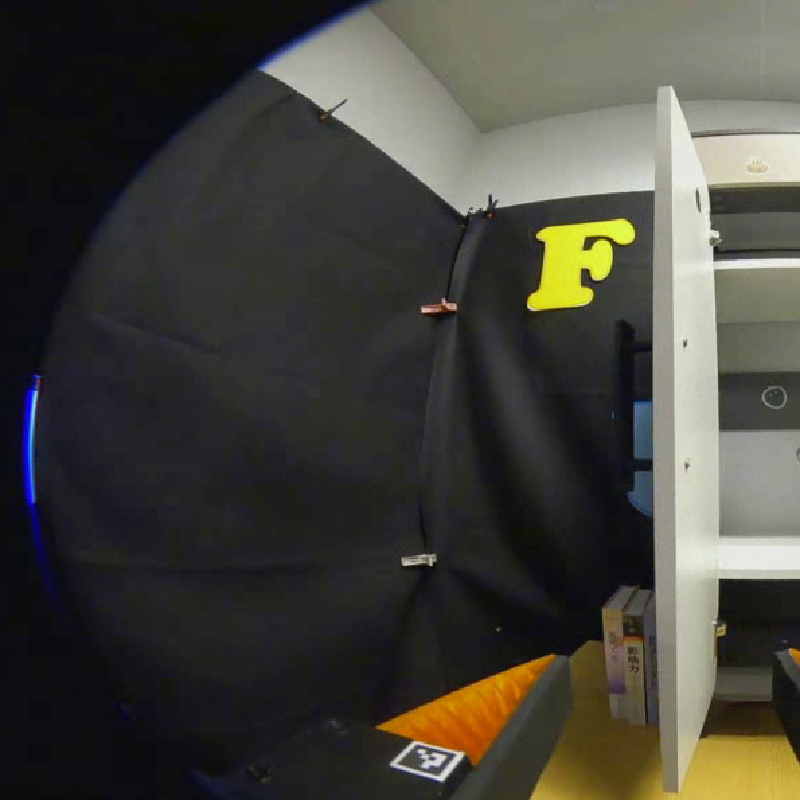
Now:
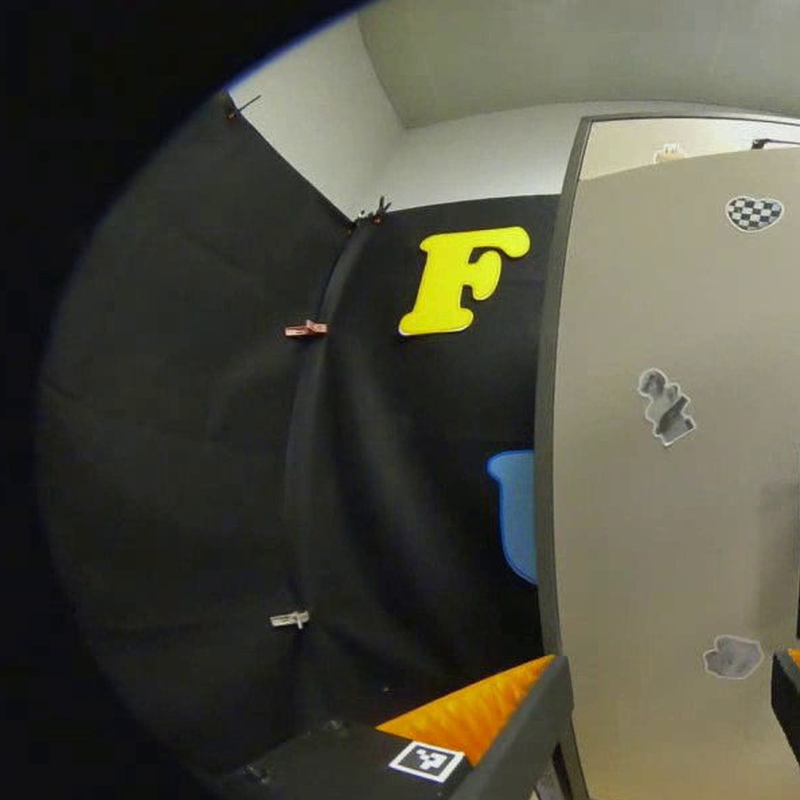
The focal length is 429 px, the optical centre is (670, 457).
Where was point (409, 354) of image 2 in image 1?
[537, 325]
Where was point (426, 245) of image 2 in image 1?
[542, 235]
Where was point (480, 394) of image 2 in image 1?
[604, 357]
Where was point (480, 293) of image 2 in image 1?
[597, 275]
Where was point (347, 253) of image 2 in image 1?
[467, 243]
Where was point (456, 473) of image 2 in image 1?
[584, 426]
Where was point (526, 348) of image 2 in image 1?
[642, 319]
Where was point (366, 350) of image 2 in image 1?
[496, 322]
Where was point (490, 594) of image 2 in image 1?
[610, 532]
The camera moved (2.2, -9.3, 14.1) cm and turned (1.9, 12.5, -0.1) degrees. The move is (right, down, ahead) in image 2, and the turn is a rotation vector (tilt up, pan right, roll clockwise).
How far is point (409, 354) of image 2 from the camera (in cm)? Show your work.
Match in image 1: (537, 325)
Lens distortion: too large to triangulate
Depth: about 82.5 cm
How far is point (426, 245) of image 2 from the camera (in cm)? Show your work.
Match in image 1: (542, 235)
Lens distortion: too large to triangulate
Depth: about 86.3 cm
